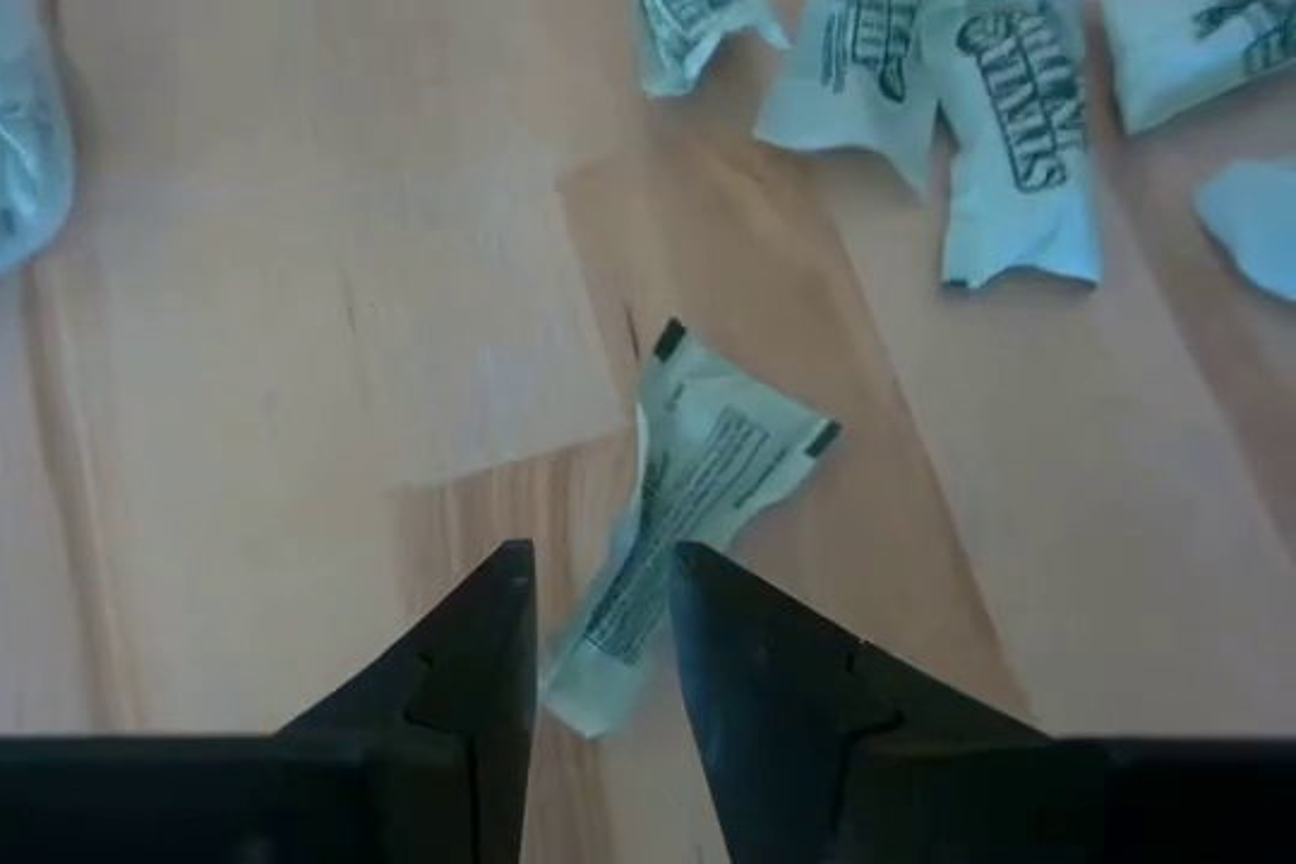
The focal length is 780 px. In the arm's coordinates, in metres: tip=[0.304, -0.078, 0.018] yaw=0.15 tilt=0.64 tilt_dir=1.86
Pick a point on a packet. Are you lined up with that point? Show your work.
Packet: pixel (733, 440)
Spot straight below the gripper: (608, 584)
Offset right in the picture ≈ 0.020 m
Offset up in the picture ≈ 0.021 m
Picture right, in the arm's axes = (cos(yaw), sin(yaw)) = (cos(0.15), sin(0.15)) = (0.989, 0.149)
Picture up, in the arm's axes = (-sin(yaw), cos(yaw)) = (-0.149, 0.989)
Move = offset right · picture right + offset up · picture up = 0.020 · (0.989, 0.149) + 0.021 · (-0.149, 0.989) = (0.017, 0.024) m
Target = tip + move = (0.304, -0.078) + (0.017, 0.024) = (0.321, -0.054) m
Length of the move = √(0.017² + 0.024²) = 0.029 m
Lined up (within 0.02 m)? 0.029 ≥ 0.02, so no
